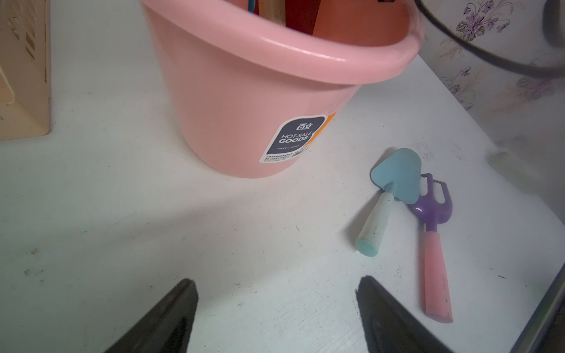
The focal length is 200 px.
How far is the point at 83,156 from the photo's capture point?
0.681 ft

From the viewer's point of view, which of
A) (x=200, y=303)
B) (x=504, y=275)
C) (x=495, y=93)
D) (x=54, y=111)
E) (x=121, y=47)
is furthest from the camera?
(x=495, y=93)

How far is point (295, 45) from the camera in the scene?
0.269 ft

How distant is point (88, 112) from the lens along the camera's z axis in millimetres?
228

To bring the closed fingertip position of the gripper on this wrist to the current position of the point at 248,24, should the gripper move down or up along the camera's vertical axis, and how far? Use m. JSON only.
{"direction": "up", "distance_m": 0.106}

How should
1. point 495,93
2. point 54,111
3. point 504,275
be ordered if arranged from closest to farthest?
point 54,111 → point 504,275 → point 495,93

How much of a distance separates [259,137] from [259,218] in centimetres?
11.0

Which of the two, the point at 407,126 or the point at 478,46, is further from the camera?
the point at 478,46

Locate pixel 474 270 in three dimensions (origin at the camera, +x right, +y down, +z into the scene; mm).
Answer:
(295, 136, 297)

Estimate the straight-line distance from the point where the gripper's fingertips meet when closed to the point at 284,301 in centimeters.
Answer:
13.2

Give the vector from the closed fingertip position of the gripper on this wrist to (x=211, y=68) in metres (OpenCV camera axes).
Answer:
(-0.037, -0.105, 0.013)

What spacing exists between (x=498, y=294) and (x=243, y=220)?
15.24 inches

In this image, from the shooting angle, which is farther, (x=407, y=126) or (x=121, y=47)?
(x=407, y=126)

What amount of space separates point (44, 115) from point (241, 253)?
242 millimetres

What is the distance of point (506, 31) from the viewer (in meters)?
0.495

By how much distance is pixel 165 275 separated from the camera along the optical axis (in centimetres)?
18.6

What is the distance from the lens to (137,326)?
0.217ft

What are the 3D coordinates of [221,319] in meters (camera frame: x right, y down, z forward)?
(-0.053, 0.126, 0.184)

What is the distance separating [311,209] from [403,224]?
0.150 metres

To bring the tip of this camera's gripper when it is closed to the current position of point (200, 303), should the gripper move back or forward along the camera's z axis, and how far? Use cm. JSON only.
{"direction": "forward", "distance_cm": 8.9}

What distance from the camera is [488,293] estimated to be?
0.286 m

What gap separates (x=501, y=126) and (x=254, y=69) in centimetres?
75.7

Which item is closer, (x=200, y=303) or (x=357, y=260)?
(x=200, y=303)

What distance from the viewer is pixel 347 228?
0.264m

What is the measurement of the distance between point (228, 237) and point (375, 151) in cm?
27.6

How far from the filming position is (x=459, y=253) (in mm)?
303

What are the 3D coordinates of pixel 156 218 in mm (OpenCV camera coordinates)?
(-125, 43, 203)
